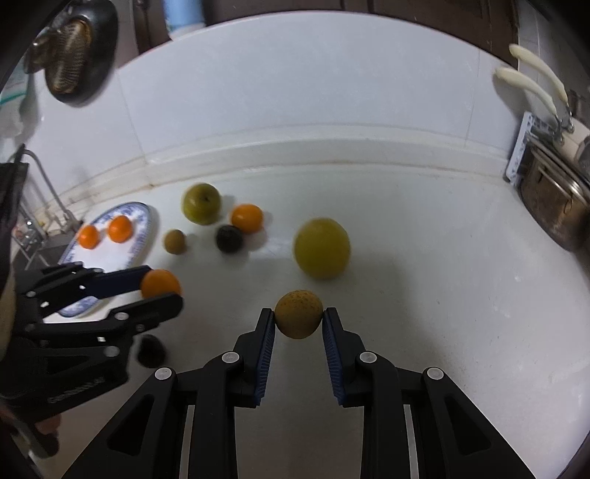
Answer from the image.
Could you estimate how far pixel (286, 299) is from the camera?
~0.118 m

Could you estimate how far pixel (137, 287) is from the camera?
~0.142 m

Could you estimate how far pixel (263, 71) is from the camera?
~0.237 m

Could you estimate how far pixel (377, 276) is from the camera?
~0.195 m

Could you estimate how far pixel (168, 188) is from the camera?
~0.340 m

Could you estimate how far pixel (207, 331) is from the camera?
~0.171 m

